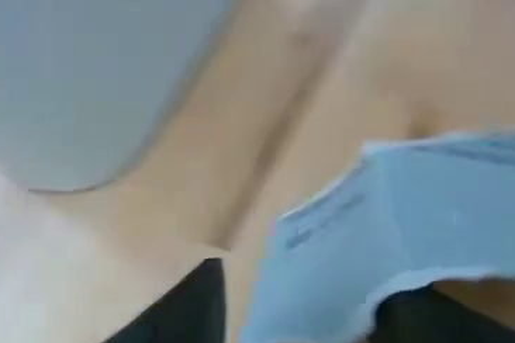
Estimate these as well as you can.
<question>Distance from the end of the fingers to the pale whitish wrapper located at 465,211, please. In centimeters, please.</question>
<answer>About 4.0 cm straight-line.</answer>
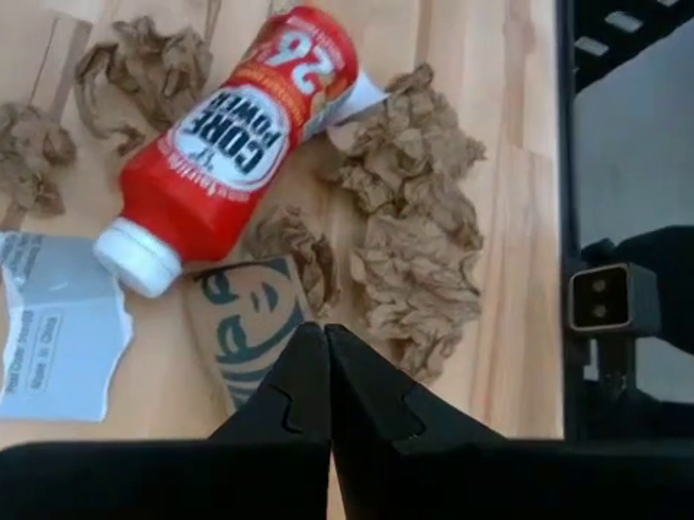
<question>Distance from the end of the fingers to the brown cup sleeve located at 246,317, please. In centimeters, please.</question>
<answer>About 14.1 cm straight-line.</answer>
